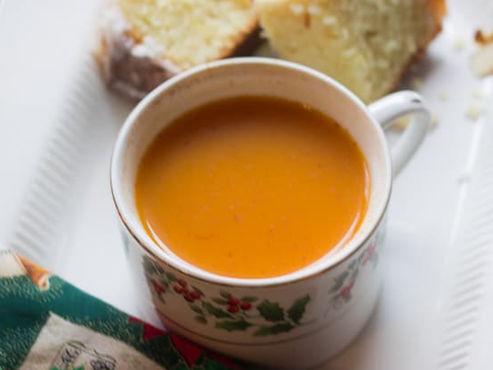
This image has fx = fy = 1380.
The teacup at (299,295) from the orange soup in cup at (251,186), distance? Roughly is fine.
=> Roughly 4 centimetres.
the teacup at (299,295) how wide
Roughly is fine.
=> Roughly 8 centimetres.
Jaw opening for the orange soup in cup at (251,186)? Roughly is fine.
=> Roughly 7 centimetres.
